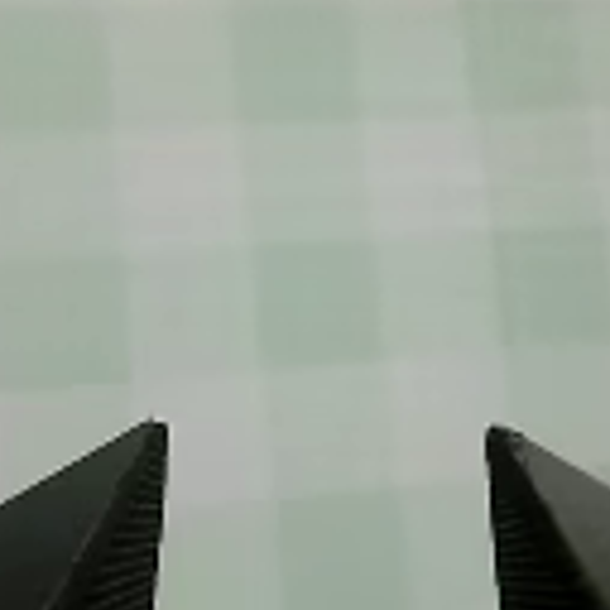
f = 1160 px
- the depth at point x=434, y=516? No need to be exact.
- roughly 0.36 meters
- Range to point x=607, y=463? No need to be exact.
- roughly 0.37 meters
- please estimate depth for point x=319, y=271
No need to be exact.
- roughly 0.36 meters
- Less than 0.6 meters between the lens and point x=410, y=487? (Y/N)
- Y
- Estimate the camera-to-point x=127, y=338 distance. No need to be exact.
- roughly 0.35 meters
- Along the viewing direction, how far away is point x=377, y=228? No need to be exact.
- roughly 0.37 meters
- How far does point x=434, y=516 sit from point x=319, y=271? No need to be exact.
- roughly 0.08 meters
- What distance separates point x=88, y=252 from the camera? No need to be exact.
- roughly 0.35 meters
